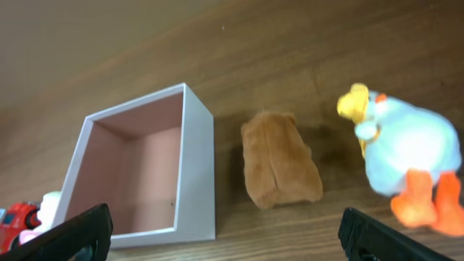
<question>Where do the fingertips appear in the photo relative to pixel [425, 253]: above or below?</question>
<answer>above</answer>
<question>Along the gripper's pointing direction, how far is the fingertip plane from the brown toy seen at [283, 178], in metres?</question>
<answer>0.118 metres</answer>
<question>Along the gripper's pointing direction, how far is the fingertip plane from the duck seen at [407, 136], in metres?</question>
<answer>0.113 metres</answer>
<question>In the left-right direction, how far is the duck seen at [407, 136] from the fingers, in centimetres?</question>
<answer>15.5 centimetres to the right</answer>
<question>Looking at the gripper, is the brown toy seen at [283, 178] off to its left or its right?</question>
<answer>right</answer>
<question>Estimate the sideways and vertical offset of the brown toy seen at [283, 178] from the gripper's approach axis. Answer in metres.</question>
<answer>0.051 metres to the right / 0.068 metres down</answer>
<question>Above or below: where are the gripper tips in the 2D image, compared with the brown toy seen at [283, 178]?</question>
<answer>below</answer>
